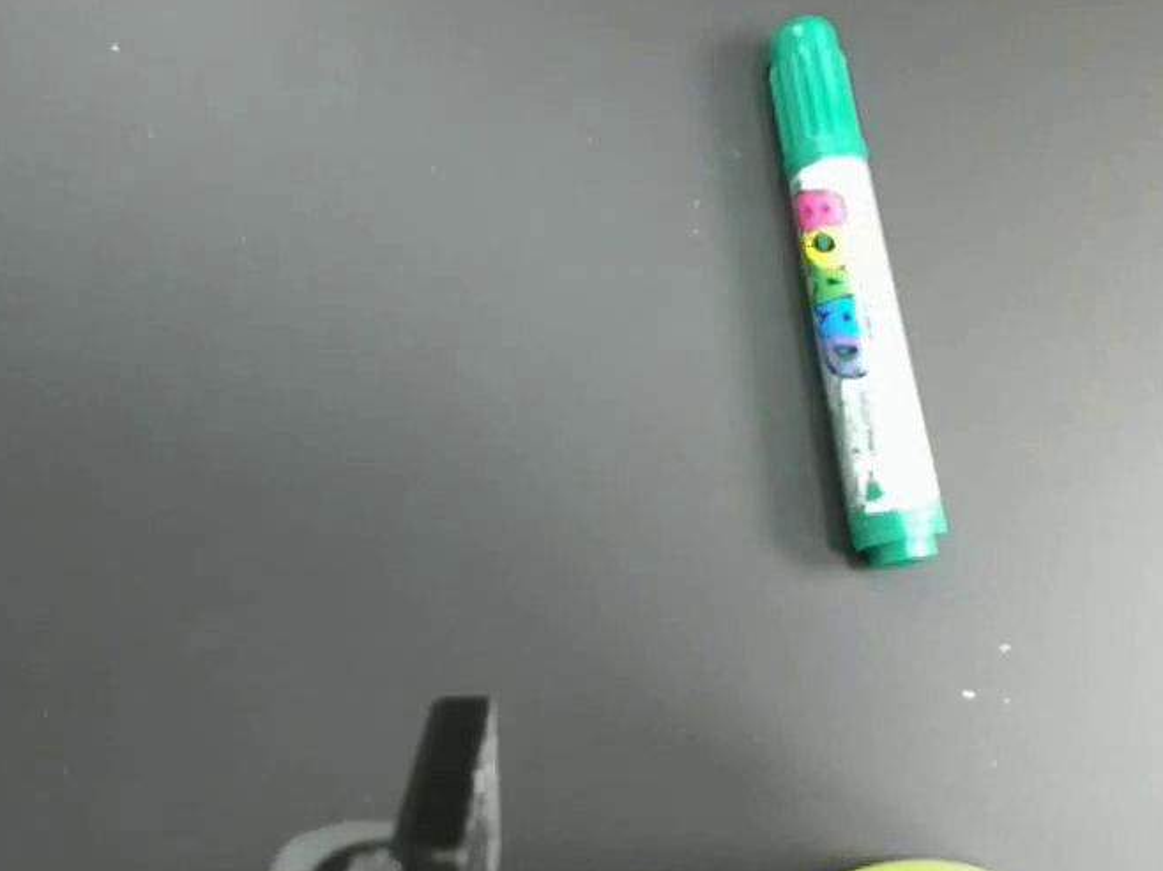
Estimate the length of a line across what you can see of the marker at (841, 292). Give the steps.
Real size ≈ 1.9 cm
Endpoints: (806, 299), (895, 283)
Apparent size = √((895 − 806)² + (299 − 283)²) = 90 px
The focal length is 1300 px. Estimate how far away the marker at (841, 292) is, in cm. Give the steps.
Depth = focal length × real size / apparent size = 1300 × 1.9 / 90 = 27.4 cm
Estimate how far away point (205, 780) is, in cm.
28.3
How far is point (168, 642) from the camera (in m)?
0.28
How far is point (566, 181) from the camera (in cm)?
29.0
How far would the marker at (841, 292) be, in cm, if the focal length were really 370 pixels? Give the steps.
Depth = focal length × real size / apparent size = 370 × 1.9 / 90 = 7.8 cm
